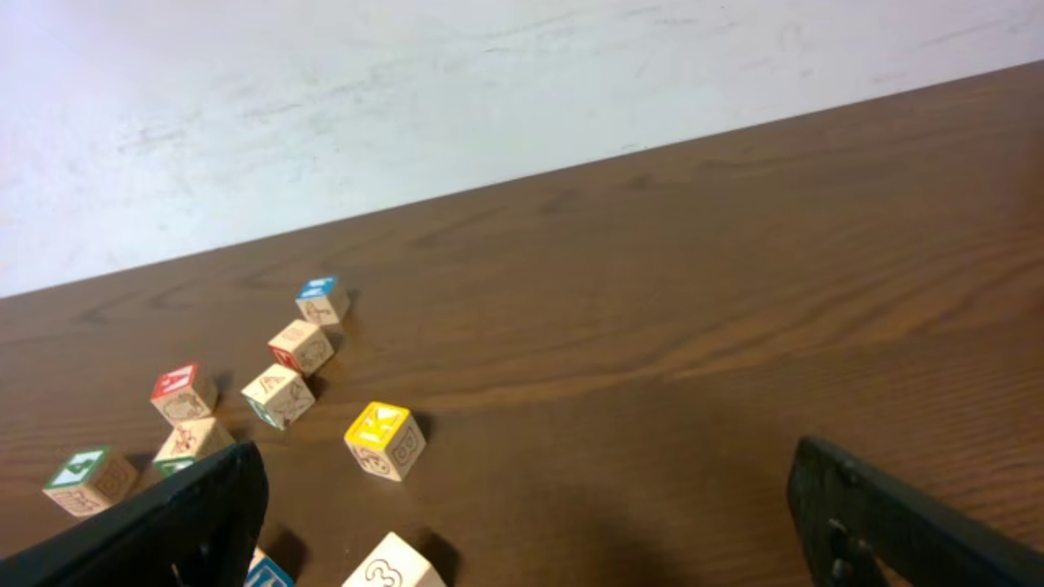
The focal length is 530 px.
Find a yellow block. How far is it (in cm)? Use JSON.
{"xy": [379, 423], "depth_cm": 30.5}
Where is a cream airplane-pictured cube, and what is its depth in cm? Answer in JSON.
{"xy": [302, 349], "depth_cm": 38.7}
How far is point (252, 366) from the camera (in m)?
0.429
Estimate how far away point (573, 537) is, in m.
0.253
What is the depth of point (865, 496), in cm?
7.5
